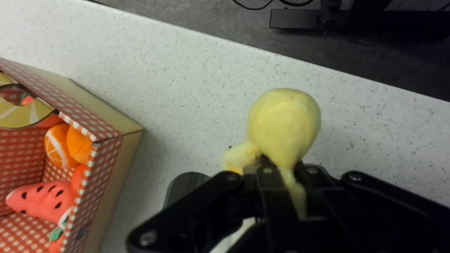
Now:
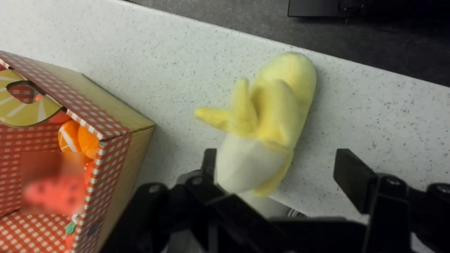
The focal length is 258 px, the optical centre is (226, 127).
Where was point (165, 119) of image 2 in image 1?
[155, 123]
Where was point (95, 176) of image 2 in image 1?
[86, 178]
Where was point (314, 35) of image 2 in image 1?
[294, 46]
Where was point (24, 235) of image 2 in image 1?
[4, 244]
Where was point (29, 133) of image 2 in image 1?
[12, 138]
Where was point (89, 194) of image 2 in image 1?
[80, 196]
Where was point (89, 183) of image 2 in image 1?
[80, 186]
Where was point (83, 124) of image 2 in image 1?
[76, 126]
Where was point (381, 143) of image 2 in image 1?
[358, 143]
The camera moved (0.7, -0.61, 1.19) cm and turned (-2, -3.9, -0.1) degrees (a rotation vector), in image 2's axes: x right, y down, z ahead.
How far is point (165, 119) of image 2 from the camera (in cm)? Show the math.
In image 1: (155, 123)
Lens distortion: small
Corrected for the turn = (155, 123) rotated by (2, 3.9, 0.1) degrees = (174, 114)
Disparity in x = 174 - 165 = 9 px, too small to triangulate
Depth by eye ≈ 30.2 cm
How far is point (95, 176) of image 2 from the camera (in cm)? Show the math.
In image 1: (86, 178)
Lens distortion: small
Corrected for the turn = (86, 178) rotated by (2, 3.9, 0.1) degrees = (109, 167)
Disparity in x = 109 - 95 = 14 px
Pixels from centre = 109 - 226 = -117 px
Depth = (focal length * move right - pixels from centre * move ahead) / disparity = (258 * 0.7 - (-117) * 1.19) / 14 = (180.6 - (-139.23)) / 14 = 319.83 / 14 = 22.8 cm
